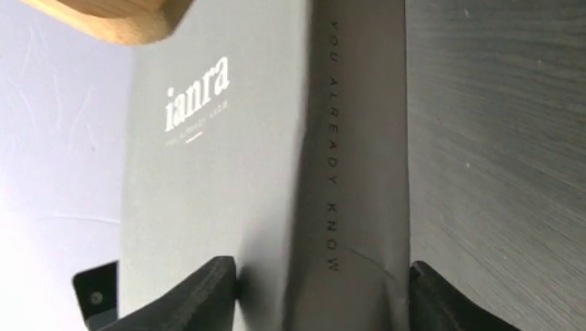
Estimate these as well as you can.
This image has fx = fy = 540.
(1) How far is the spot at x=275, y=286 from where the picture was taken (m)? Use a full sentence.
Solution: The distance between the lens and the spot at x=275, y=286 is 0.116 m.
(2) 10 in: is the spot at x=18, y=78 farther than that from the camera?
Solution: yes
